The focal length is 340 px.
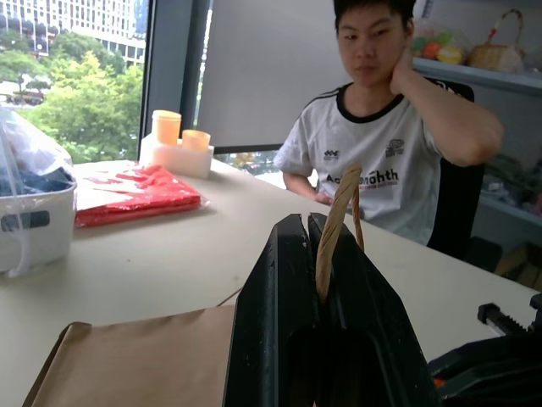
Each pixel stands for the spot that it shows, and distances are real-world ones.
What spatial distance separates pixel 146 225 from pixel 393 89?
2.024ft

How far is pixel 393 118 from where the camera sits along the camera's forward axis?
808 mm

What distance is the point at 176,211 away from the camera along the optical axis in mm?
545

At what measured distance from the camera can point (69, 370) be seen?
9.92 inches

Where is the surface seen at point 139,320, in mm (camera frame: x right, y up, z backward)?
(-120, -105, -314)

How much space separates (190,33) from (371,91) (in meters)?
0.519

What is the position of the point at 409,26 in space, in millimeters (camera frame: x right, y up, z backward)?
(310, 399, -736)

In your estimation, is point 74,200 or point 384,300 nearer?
point 384,300

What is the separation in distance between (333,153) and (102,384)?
756 mm

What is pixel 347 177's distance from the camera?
0.258 ft

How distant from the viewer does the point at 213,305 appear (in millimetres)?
357

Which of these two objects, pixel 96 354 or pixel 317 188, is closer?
pixel 96 354

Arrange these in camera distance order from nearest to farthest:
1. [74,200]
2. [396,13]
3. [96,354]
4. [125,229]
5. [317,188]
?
[96,354]
[74,200]
[125,229]
[396,13]
[317,188]

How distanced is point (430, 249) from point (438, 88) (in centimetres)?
33.3

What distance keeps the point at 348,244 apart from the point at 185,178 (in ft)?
2.149

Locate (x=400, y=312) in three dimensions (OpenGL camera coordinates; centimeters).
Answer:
(2.4, -1.9, -6.2)

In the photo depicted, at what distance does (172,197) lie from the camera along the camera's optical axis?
538 millimetres

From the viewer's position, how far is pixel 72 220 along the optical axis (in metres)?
0.372

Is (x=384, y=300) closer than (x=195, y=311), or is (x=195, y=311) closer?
(x=384, y=300)

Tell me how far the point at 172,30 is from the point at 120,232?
28.80 inches

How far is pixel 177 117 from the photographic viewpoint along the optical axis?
70.1 cm

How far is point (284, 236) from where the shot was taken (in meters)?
0.076

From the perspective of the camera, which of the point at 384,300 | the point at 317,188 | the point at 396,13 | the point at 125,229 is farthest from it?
the point at 317,188
